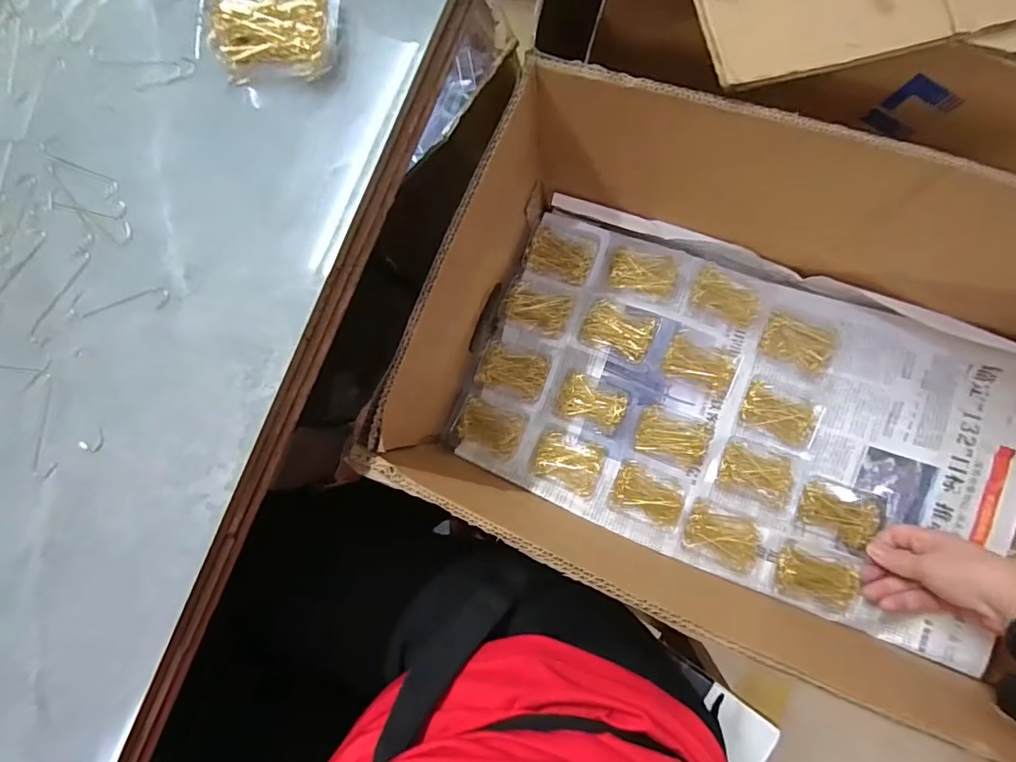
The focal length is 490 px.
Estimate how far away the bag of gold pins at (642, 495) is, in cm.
50.7
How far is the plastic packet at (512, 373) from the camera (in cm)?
53.8
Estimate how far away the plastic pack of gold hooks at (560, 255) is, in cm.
54.0
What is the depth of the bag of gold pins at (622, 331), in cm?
51.6
